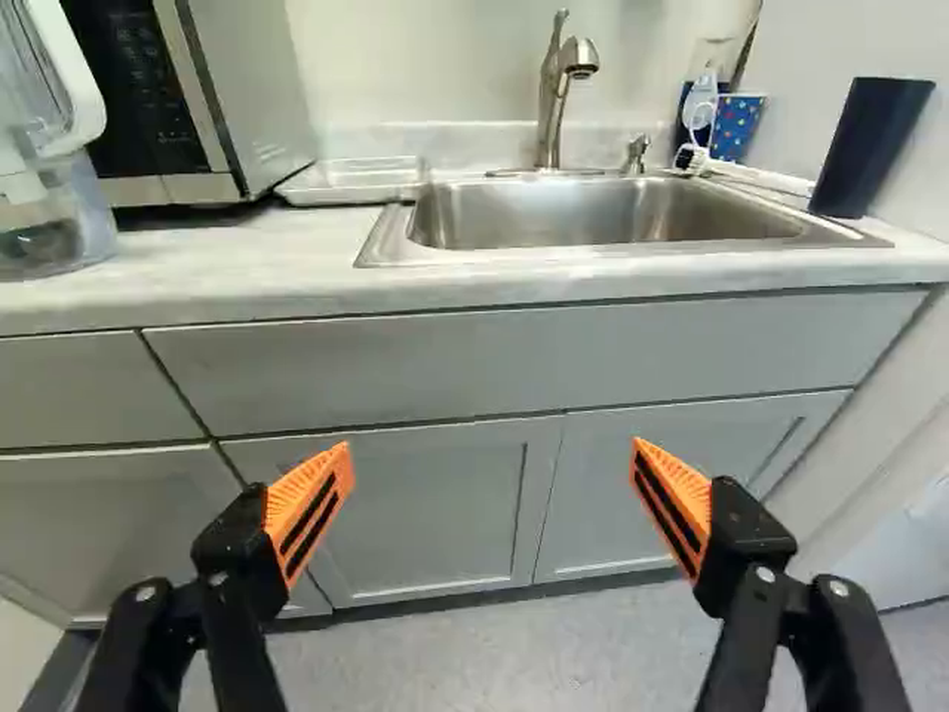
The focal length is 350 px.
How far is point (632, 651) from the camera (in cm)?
76.5
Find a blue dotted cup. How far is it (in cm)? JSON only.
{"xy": [739, 110], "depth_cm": 66.5}
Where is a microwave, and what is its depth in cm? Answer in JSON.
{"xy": [196, 74], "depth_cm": 37.3}
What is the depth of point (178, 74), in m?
0.37
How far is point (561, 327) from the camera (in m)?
0.39
